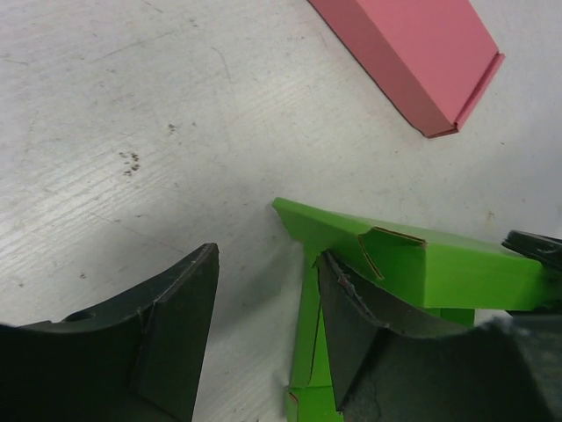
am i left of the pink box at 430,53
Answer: yep
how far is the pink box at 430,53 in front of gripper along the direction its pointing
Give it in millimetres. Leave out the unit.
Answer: 134
